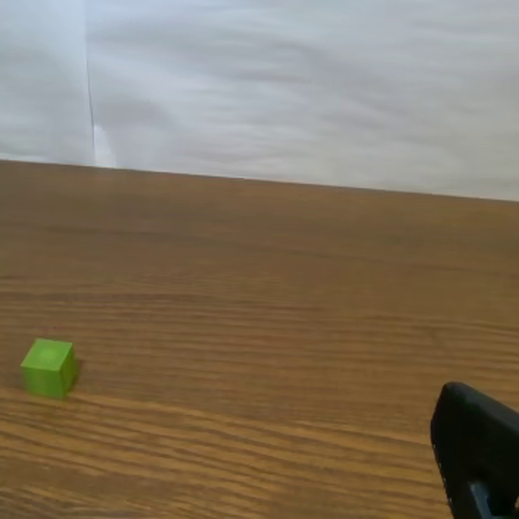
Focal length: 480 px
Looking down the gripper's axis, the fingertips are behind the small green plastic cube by 6.3 inches.
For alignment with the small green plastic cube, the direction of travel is left.
